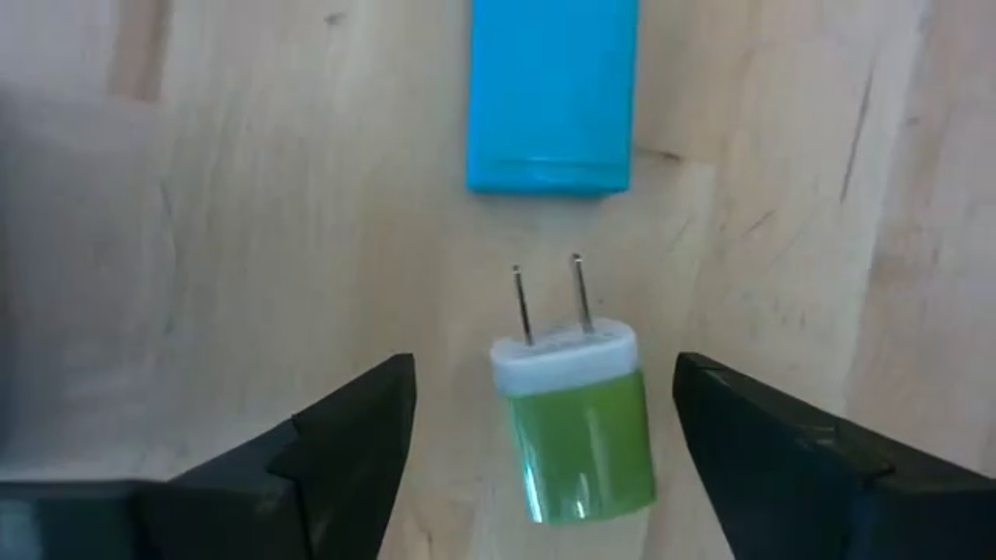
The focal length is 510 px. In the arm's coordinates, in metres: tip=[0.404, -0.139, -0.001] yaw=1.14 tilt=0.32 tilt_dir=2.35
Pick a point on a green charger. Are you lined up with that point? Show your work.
Green charger: at (568, 375)
Going straight down, the gripper lands at: (549, 372)
Error right in the image: about 0.000 m
Error up in the image: about 0.004 m
Image right, in the arm's axes = (cos(yaw), sin(yaw)) = (cos(1.14), sin(1.14)) = (0.418, 0.909)
Image up, in the arm's axes = (-sin(yaw), cos(yaw)) = (-0.909, 0.418)
Move = error right * image right + error up * image up = 0.000 * (0.418, 0.909) + 0.004 * (-0.909, 0.418) = (-0.004, 0.002) m
Target = tip + move = (0.404, -0.139) + (-0.004, 0.002) = (0.400, -0.137) m
Distance to move = sqrt((-0.004)^2 + 0.002^2) = 0.004 m
Lined up (within 0.02 m)? 0.004 < 0.02, so yes
